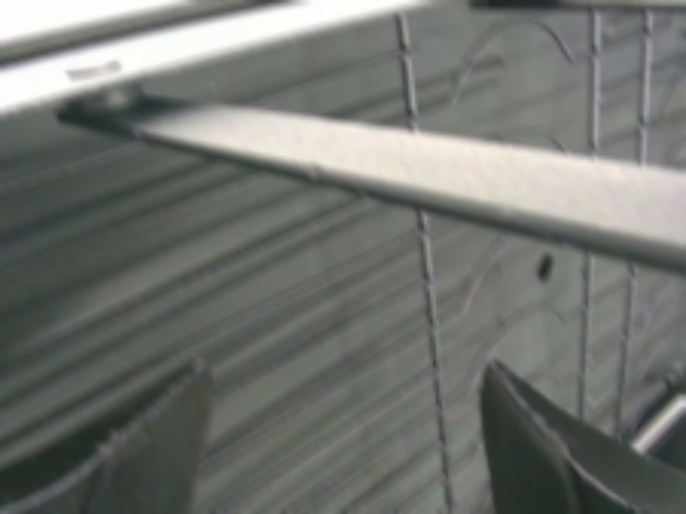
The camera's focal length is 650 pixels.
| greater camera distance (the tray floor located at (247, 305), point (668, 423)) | point (668, 423) |
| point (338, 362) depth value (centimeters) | 23.9 |
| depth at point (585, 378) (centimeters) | 35.2 |
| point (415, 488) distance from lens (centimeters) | 28.6 |
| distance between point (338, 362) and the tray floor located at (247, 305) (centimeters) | 4.9 |
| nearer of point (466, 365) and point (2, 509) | point (2, 509) |
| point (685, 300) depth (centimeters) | 40.2 |
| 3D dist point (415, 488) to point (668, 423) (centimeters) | 21.5 |
